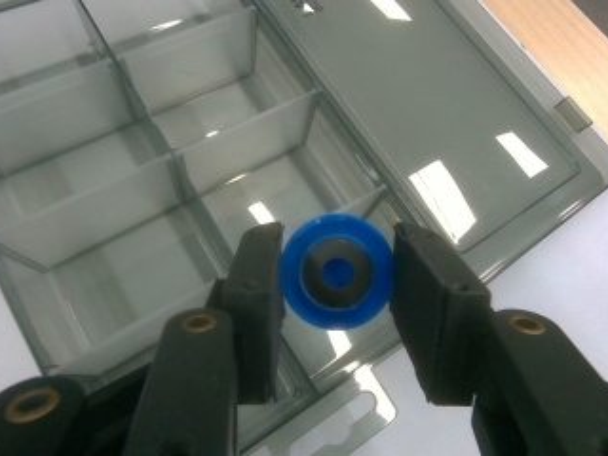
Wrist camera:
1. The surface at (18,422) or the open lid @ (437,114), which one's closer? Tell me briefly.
the surface at (18,422)
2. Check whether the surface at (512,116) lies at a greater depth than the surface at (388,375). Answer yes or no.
Yes
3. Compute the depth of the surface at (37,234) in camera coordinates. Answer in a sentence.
I'd estimate 13.8 cm.
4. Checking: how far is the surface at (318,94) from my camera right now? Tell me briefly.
Somewhere near 16.3 cm.
